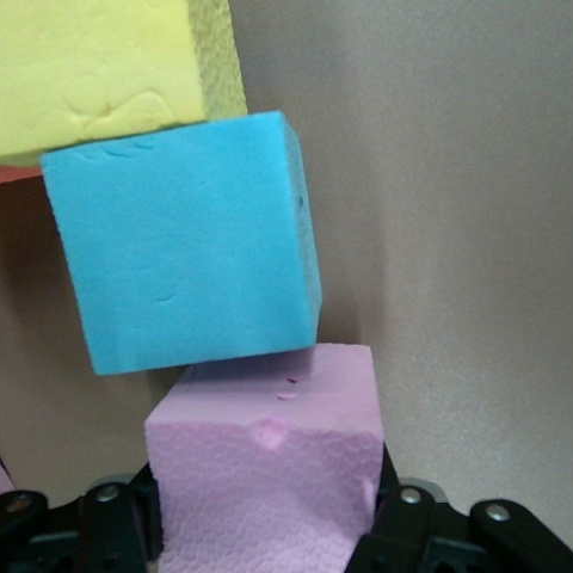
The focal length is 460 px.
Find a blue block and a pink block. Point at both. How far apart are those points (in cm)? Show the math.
Blue block: pixel (185, 221), depth ~ 11.4 cm
Pink block: pixel (264, 444), depth ~ 11.4 cm
Gap in the image plane ~ 5.8 cm
Depth gap = 11.4 - 11.4 = 0.0 cm
Distance = sqrt(gap in the image plane**2 + depth gap**2) = sqrt(5.8**2 + 0.0**2) = 5.8 cm
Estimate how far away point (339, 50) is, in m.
0.157
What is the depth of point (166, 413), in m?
0.117
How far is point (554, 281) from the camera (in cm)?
16.9
